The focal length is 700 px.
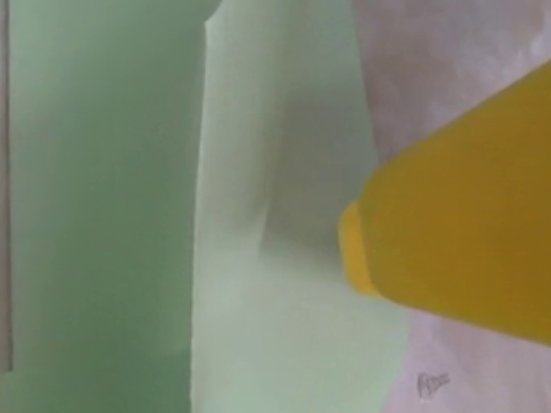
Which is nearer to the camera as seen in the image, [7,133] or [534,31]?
[7,133]

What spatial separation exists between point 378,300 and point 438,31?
0.093 metres

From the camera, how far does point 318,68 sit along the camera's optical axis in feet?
0.540

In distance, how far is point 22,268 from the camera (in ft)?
0.326

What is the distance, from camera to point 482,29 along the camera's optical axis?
23.6cm

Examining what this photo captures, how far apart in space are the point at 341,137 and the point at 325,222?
0.023 m

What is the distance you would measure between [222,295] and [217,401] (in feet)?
0.062

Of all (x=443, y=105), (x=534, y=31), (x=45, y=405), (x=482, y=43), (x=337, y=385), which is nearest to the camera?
(x=45, y=405)

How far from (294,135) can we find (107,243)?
5.6 centimetres

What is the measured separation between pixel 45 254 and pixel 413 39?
0.438 ft

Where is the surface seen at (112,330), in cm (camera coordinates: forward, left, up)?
(10.8, 2.6, -2.0)

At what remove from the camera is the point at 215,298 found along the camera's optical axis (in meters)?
0.125

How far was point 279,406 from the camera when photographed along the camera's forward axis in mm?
130

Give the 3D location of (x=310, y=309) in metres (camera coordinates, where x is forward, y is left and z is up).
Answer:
(0.143, -0.007, -0.021)

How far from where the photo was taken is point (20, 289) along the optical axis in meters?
0.098

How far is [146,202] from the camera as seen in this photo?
0.119 meters

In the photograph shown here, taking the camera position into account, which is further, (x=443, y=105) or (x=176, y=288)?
(x=443, y=105)

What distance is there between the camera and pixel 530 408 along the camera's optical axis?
0.660 feet

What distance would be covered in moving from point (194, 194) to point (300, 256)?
2.9 centimetres

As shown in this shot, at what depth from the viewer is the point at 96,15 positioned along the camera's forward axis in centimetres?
12.0

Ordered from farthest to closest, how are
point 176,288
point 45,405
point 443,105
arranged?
point 443,105 → point 176,288 → point 45,405

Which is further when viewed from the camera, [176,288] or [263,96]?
[263,96]

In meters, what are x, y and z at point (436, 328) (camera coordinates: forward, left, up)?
(0.176, -0.039, -0.030)
